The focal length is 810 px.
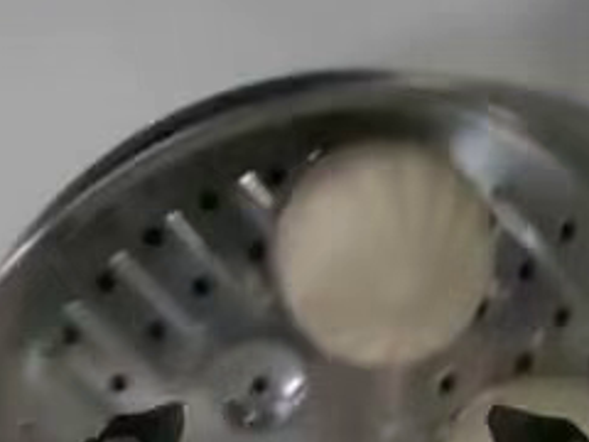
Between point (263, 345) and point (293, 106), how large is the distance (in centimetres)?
9.6

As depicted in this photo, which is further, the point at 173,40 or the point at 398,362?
the point at 173,40

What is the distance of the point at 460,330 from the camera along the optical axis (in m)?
0.297

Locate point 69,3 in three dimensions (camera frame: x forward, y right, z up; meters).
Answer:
(0.408, -0.113, 0.110)

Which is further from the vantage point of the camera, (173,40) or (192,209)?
(173,40)

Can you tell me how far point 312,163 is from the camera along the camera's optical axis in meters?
0.280

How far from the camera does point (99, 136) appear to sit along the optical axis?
42.0 cm

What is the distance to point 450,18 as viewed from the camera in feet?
1.456

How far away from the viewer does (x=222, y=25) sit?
16.66 inches

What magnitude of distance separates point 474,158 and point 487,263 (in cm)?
4.0

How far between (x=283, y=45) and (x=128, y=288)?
0.198 m

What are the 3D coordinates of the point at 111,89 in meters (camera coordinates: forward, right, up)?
(0.417, -0.095, 0.068)

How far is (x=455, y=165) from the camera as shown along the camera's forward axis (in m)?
0.284

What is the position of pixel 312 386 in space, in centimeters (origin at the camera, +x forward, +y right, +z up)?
(30.0, 0.7, -6.2)

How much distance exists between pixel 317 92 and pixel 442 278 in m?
0.090

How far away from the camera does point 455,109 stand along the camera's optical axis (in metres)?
0.259

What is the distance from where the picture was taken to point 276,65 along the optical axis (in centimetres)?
43.2

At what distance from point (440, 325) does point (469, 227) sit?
1.46 inches

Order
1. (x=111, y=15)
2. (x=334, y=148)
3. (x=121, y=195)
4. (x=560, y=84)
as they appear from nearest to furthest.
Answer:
1. (x=121, y=195)
2. (x=334, y=148)
3. (x=111, y=15)
4. (x=560, y=84)

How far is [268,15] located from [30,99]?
130 millimetres

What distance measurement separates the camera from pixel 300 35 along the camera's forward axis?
43.1 centimetres

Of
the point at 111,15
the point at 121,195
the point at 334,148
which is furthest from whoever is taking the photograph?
the point at 111,15

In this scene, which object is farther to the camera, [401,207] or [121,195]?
[401,207]
